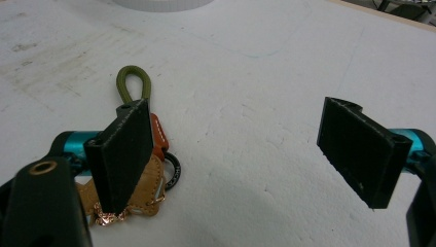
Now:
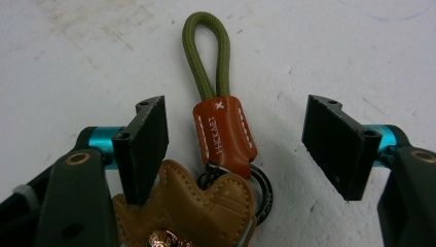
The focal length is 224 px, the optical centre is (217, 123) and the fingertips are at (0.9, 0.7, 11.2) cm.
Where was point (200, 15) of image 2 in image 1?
[128, 68]
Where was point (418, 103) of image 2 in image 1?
[276, 102]
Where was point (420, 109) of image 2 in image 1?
[278, 105]
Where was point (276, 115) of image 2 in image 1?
[184, 122]
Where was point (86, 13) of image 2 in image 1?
[43, 76]
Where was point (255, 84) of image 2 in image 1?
[170, 106]
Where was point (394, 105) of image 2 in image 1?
[262, 105]
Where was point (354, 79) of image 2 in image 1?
[236, 94]
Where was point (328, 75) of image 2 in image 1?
[219, 94]
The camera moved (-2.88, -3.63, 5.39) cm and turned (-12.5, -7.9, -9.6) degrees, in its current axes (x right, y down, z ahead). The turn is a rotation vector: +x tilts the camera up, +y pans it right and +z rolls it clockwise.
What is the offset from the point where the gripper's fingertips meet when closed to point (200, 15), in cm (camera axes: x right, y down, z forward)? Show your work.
In image 1: (128, 68)
Lens distortion: small
Without the rotation = (128, 68) rotated by (12.5, 7.9, 9.6) degrees = (171, 4)
Parallax in x = 171 − 200 = -29 px
Pixels from centre = 171 − 217 = -46 px
Depth = (focal length × move right − pixels from centre × move ahead) ÷ parallax = (224 × (-2.88) − (-46) × 5.39) ÷ (-29) = (-645.12 − (-247.94)) ÷ (-29) = -397.18 ÷ (-29) = 13.7 cm
Right of the camera = (x − centre x) × depth ÷ focal length = (200 − 217) × 13.7 ÷ 224 = -1.0 cm
Down from the camera = (y − centre y) × depth ÷ focal length = (15 − 123) × 13.7 ÷ 224 = -6.6 cm
From the fingertips = (right, down, depth) − fingertips = (-1.0, -6.6, 13.7) − (0.9, 0.7, 11.2) = (-1.9, -7.3, 2.5) cm
Between the fingers? no
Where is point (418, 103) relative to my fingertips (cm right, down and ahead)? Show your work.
In image 1: (276, 102)
Lens distortion: small
Without the rotation = (276, 102) rotated by (12.5, 7.9, 9.6) degrees = (321, 63)
Parallax in x = 321 − 418 = -97 px
Pixels from centre = 321 − 217 = 104 px
Depth = (focal length × move right − pixels from centre × move ahead) ÷ parallax = (224 × (-2.88) − 104 × 5.39) ÷ (-97) = (-645.12 − 560.56) ÷ (-97) = -1205.68 ÷ (-97) = 12.4 cm
Right of the camera = (x − centre x) × depth ÷ focal length = (418 − 217) × 12.4 ÷ 224 = 11.1 cm
Down from the camera = (y − centre y) × depth ÷ focal length = (103 − 123) × 12.4 ÷ 224 = -1.1 cm
From the fingertips = (right, down, depth) − fingertips = (11.1, -1.1, 12.4) − (0.9, 0.7, 11.2) = (10.2, -1.8, 1.2) cm
Between the fingers? no
